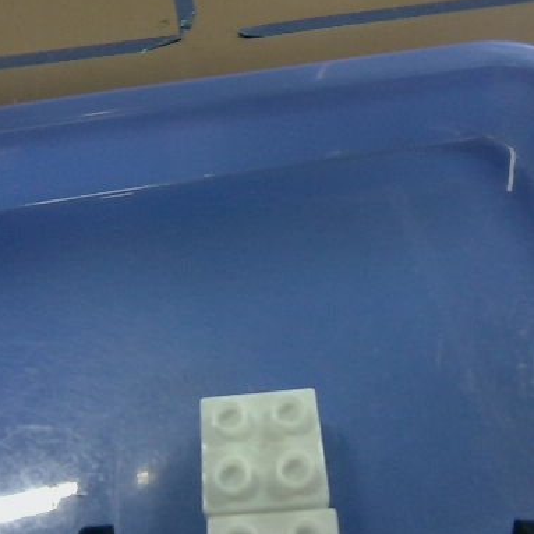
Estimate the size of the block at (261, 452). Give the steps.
Actual size ≈ 3.1 cm
Edge pixels: (203, 457), (322, 447)
Apparent size = √((322 - 203)² + (457 - 447)²) = 119 px
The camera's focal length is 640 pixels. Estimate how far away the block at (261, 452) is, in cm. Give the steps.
Distance from the camera = focal length · actual size / apparent size = 640 · 3.1 / 119 = 16.7 cm
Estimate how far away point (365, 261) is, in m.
0.230
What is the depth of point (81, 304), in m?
0.223
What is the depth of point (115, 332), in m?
0.216
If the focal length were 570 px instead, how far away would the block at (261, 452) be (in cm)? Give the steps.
Distance from the camera = focal length · actual size / apparent size = 570 · 3.1 / 119 = 14.8 cm
